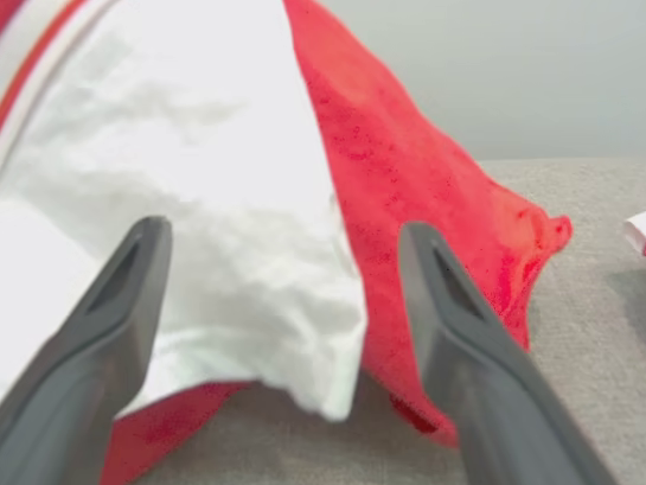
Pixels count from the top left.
Looking through the camera, the spot at (107, 292) is about 0.087 m away.
In camera coordinates, the spot at (619, 234) has a depth of 0.319 m.
The distance between the lens and the spot at (235, 230) is 0.143 m.
From the lens, the spot at (253, 281) is about 0.143 m away.
The distance from the camera to the spot at (436, 446) is 0.213 m.
Of the spot at (344, 329) and the spot at (294, 416), the lower depth value goes to the spot at (344, 329).
